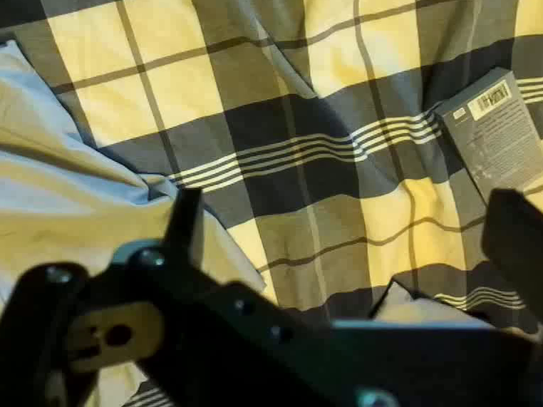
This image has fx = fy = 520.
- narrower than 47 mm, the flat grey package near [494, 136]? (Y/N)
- N
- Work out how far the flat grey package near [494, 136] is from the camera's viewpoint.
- Roughly 706 mm
